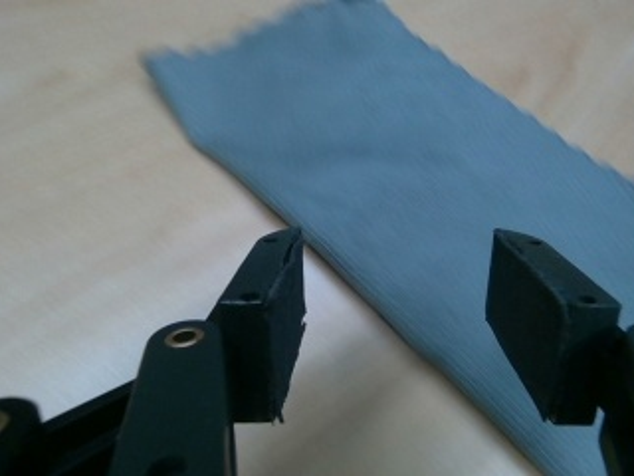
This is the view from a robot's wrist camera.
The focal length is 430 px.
The actual distance between the spot at pixel x=405, y=112 and the spot at pixel x=173, y=116 is close to 0.095 meters.
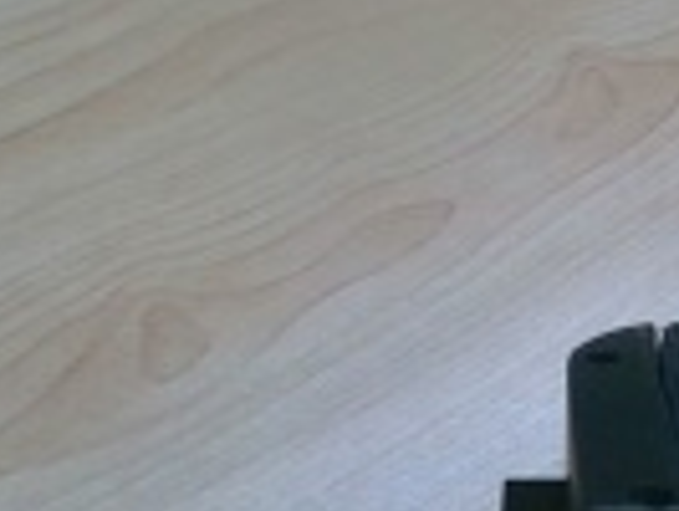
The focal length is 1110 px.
The actual distance between the spot at pixel x=283, y=447 and the spot at pixel x=610, y=17 is close to 0.122 meters.
